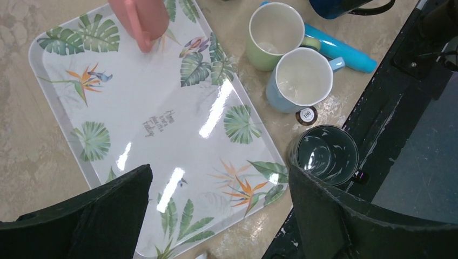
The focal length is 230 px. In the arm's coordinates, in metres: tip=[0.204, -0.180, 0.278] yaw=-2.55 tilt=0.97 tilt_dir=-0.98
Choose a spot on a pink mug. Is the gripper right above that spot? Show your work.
Pink mug: pixel (142, 14)
Spot straight below the gripper: (225, 163)
Gap right in the image ≈ -0.127 m
Gap up in the image ≈ 0.225 m
Image right, in the arm's axes = (cos(yaw), sin(yaw)) = (cos(-2.55), sin(-2.55)) = (-0.830, -0.558)
Image up, in the arm's axes = (-sin(yaw), cos(yaw)) = (0.558, -0.830)
Move = gap right × image right + gap up × image up = -0.127 × (-0.830, -0.558) + 0.225 × (0.558, -0.830) = (0.231, -0.116) m
New position = tip + move = (0.204, -0.180) + (0.231, -0.116) = (0.435, -0.296) m
Distance to move = √(0.231² + (-0.116)²) = 0.258 m
Lined up (within 0.02 m)? 0.258 ≥ 0.02, so no
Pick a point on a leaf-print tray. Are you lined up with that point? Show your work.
Leaf-print tray: pixel (153, 108)
Spot straight below the gripper: (225, 163)
Gap right in the image ≈ -0.127 m
Gap up in the image ≈ 0.096 m
Image right, in the arm's axes = (cos(yaw), sin(yaw)) = (cos(-2.55), sin(-2.55)) = (-0.830, -0.558)
Image up, in the arm's axes = (-sin(yaw), cos(yaw)) = (0.558, -0.830)
Move = gap right × image right + gap up × image up = -0.127 × (-0.830, -0.558) + 0.096 × (0.558, -0.830) = (0.159, -0.009) m
New position = tip + move = (0.204, -0.180) + (0.159, -0.009) = (0.363, -0.189) m
Distance to move = √(0.159² + (-0.009)²) = 0.159 m
Lined up (within 0.02 m)? 0.159 ≥ 0.02, so no
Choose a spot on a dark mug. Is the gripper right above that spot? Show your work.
Dark mug: pixel (322, 149)
Spot straight below the gripper: (225, 163)
Gap right in the image ≈ 0.147 m
Gap up in the image ≈ 0.023 m
Image right, in the arm's axes = (cos(yaw), sin(yaw)) = (cos(-2.55), sin(-2.55)) = (-0.830, -0.558)
Image up, in the arm's axes = (-sin(yaw), cos(yaw)) = (0.558, -0.830)
Move = gap right × image right + gap up × image up = 0.147 × (-0.830, -0.558) + 0.023 × (0.558, -0.830) = (-0.109, -0.101) m
New position = tip + move = (0.204, -0.180) + (-0.109, -0.101) = (0.095, -0.281) m
Distance to move = √((-0.109)² + (-0.101)²) = 0.149 m
Lined up (within 0.02 m)? 0.149 ≥ 0.02, so no
